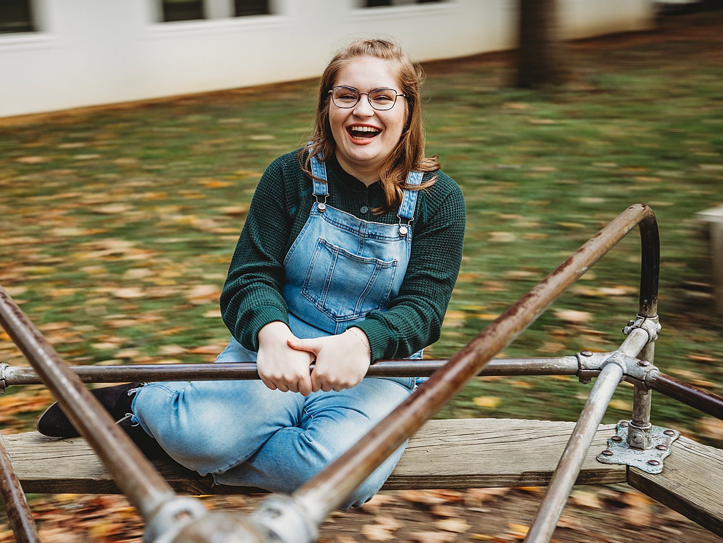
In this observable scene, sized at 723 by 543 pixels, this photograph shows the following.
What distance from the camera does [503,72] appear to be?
1160cm

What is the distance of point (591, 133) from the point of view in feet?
25.2

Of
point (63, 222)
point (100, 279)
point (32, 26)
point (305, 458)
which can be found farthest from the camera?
point (32, 26)

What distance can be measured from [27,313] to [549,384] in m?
2.55

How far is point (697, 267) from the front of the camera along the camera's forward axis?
461 centimetres

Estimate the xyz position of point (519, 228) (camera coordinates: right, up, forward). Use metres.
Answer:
(0.97, 0.26, 5.33)

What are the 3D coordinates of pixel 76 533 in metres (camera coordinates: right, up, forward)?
(-0.91, -0.83, 2.67)

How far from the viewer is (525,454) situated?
7.57 ft

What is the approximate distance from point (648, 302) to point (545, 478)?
1.80ft

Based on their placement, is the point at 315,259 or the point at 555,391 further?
the point at 555,391

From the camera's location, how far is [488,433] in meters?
2.43

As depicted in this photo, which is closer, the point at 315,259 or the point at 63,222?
the point at 315,259

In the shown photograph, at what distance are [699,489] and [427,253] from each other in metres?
0.90

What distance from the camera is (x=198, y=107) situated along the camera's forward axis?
1013 cm

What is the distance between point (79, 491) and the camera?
7.15ft

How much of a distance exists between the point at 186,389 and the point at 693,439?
1.96 metres

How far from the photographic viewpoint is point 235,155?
748cm

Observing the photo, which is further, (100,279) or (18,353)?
(100,279)

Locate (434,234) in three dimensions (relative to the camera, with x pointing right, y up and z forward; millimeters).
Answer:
(198, 101, 2335)

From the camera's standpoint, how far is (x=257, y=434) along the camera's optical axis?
2114 millimetres

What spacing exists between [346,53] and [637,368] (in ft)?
3.67

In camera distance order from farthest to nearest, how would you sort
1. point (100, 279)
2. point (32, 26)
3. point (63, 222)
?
point (32, 26), point (63, 222), point (100, 279)

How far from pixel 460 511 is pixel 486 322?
53.9 inches
